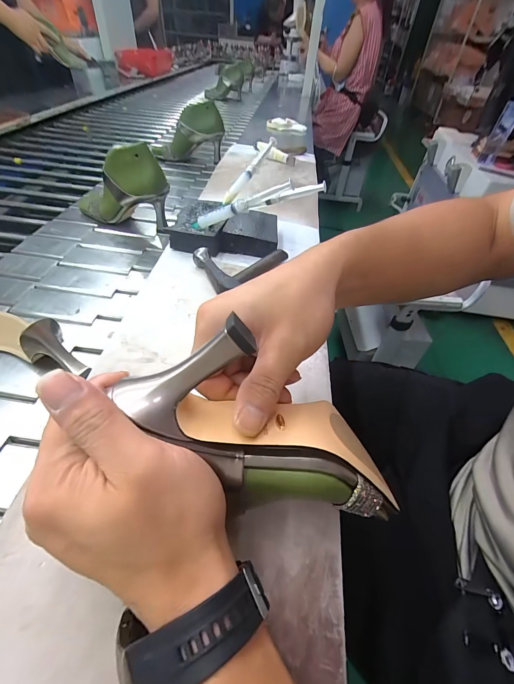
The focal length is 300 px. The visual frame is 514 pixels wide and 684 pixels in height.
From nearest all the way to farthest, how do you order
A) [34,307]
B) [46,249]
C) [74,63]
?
1. [34,307]
2. [46,249]
3. [74,63]

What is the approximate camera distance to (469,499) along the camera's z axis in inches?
13.03

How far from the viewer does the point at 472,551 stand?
301mm

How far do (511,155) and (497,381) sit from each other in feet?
4.466

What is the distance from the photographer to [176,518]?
140mm

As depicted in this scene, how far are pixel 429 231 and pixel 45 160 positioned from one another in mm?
1094

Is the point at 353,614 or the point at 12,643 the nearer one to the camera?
the point at 12,643

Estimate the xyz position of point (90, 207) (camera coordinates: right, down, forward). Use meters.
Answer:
(-0.375, -0.303, 0.683)

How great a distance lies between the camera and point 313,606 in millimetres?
201

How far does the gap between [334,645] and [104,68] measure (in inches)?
101.37

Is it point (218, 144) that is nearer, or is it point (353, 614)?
point (353, 614)

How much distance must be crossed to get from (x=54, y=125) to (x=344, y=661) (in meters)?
1.596

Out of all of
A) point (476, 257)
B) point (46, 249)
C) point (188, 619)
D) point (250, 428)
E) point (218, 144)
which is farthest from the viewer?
point (218, 144)

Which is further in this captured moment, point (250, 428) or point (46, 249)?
point (46, 249)

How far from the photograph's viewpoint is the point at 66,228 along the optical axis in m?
0.612

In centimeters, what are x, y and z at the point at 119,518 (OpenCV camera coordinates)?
(-5.8, 7.5, 12.8)

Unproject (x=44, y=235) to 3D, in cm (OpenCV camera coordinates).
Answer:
(-41.1, -20.6, 58.5)

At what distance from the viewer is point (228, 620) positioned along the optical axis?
5.21 inches

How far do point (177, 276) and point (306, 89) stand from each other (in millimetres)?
1921

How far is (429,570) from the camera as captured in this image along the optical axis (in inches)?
13.51

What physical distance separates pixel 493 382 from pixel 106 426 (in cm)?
54.8

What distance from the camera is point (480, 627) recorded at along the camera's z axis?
25.2 cm

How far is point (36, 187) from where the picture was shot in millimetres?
746
